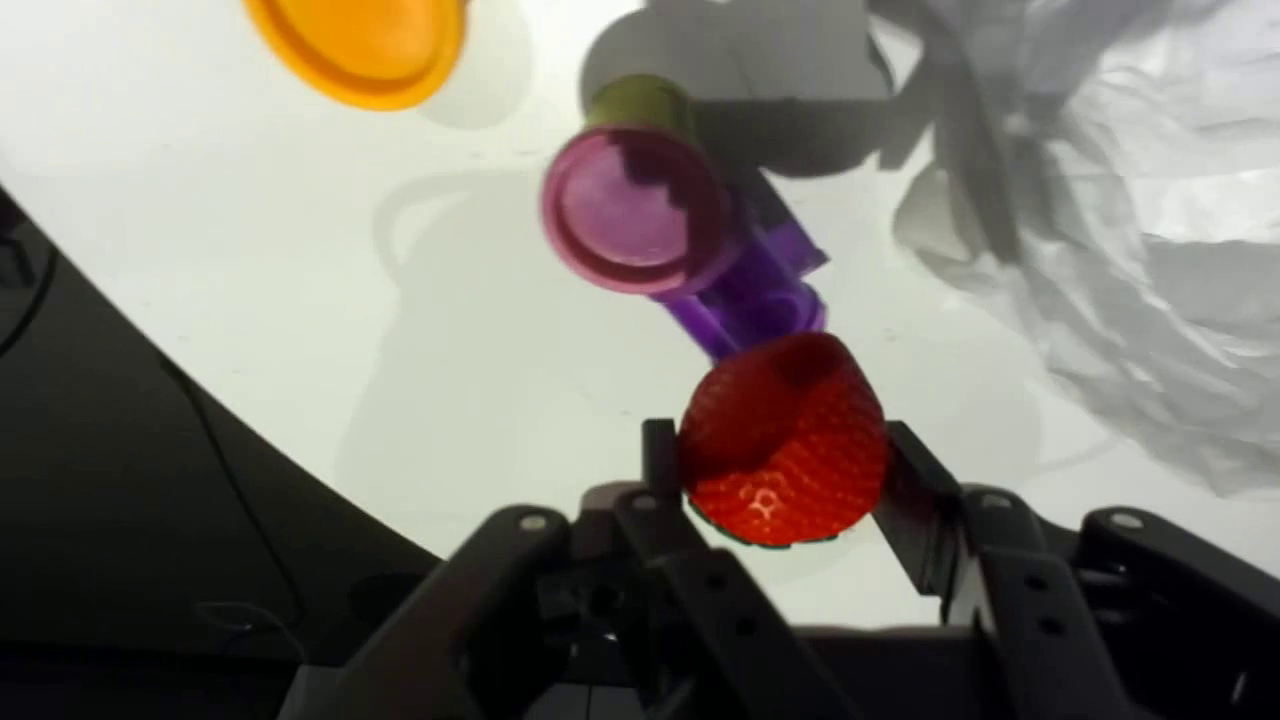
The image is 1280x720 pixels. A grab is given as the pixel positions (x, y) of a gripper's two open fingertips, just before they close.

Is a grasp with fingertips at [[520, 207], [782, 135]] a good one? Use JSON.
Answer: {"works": true}

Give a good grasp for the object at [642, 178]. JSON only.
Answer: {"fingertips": [[518, 164], [779, 199]]}

